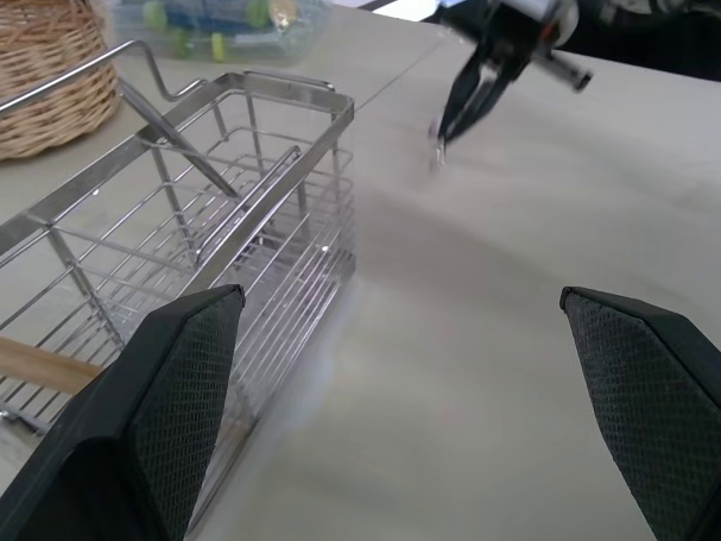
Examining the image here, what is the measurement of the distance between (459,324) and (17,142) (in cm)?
40.9

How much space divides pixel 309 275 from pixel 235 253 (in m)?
0.096

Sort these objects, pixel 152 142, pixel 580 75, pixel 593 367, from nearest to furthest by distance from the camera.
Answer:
pixel 593 367, pixel 152 142, pixel 580 75

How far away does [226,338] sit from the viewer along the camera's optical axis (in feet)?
0.301

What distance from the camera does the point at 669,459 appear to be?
0.068m

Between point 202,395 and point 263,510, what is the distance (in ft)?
0.588

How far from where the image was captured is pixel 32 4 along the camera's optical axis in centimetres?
48.6

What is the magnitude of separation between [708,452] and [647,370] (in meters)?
0.015

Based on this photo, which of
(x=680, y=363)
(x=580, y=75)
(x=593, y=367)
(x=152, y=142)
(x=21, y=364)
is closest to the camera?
(x=680, y=363)

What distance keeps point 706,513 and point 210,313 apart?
78 millimetres

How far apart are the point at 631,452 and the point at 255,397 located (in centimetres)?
20.3

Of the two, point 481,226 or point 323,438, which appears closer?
point 323,438

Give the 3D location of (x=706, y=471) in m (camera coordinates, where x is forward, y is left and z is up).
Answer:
(0.060, -0.044, -0.026)

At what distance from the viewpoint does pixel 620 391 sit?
0.081 m

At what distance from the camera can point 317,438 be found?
0.253 m

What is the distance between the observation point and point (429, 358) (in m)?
0.288

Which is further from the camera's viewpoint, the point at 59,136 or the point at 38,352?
the point at 59,136

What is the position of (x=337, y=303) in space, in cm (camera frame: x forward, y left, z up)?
(31.6, 1.5, -2.2)

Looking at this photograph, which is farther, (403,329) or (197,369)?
(403,329)

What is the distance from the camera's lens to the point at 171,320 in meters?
0.074

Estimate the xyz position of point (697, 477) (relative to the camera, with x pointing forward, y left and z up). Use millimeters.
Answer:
(62, -44, -27)

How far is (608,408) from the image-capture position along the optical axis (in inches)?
3.36

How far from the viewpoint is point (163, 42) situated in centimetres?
59.0
